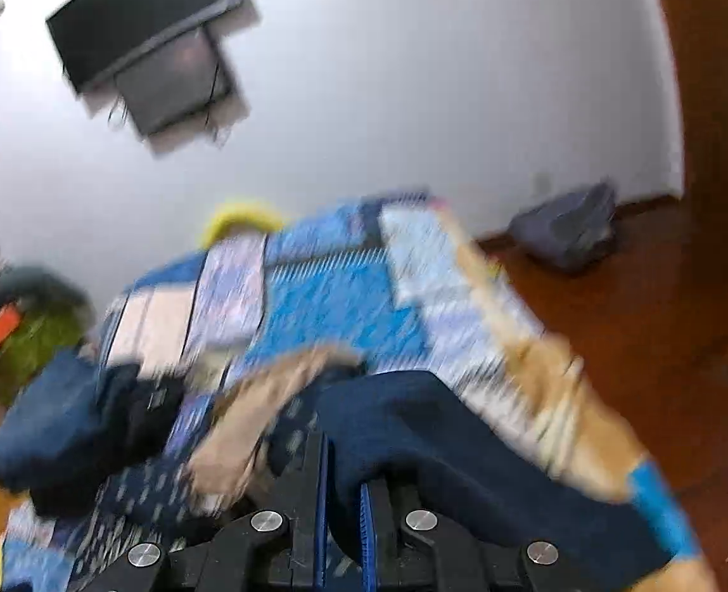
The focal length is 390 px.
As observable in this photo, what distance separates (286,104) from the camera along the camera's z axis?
50.21 inches

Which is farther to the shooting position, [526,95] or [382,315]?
[526,95]

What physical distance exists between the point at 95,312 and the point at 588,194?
2214 millimetres

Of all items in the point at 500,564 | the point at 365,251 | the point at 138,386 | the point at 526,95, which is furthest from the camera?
the point at 526,95

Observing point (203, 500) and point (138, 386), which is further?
point (138, 386)

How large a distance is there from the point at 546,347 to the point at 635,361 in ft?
2.628

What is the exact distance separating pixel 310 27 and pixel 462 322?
1.193 meters

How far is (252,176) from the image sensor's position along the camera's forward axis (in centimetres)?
139.9

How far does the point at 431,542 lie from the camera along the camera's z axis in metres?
0.065

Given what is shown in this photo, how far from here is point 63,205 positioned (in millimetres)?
1306

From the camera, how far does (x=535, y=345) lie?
411 mm

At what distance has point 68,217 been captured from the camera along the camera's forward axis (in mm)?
1337

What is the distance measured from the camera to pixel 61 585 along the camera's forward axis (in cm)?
28.2

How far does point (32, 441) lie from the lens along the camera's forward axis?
1.058 ft

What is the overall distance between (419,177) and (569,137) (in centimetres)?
69.6

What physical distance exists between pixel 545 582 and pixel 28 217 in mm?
2036

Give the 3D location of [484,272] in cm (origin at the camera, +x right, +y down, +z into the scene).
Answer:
(20.7, -4.4, 65.5)

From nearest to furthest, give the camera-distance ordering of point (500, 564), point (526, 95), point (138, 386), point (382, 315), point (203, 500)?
point (500, 564) < point (203, 500) < point (138, 386) < point (382, 315) < point (526, 95)

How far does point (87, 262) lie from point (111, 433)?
149.4 centimetres

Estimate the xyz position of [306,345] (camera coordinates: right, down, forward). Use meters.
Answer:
(-0.083, 0.072, 0.566)

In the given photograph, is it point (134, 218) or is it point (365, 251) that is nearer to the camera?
point (365, 251)

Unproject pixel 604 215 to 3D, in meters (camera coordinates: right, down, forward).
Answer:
(0.901, -0.327, 1.254)

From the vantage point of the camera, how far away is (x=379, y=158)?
1418 millimetres
